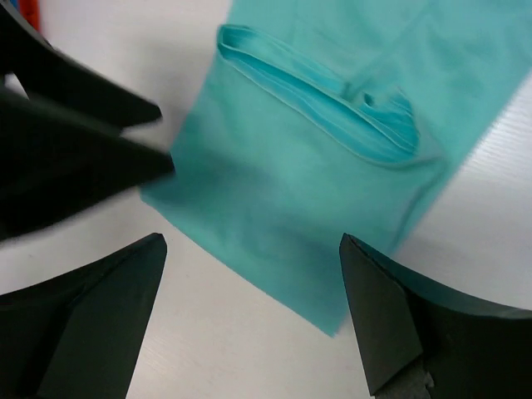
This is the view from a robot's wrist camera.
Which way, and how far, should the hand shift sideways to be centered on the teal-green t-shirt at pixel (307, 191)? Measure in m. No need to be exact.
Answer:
0.04 meters to the right
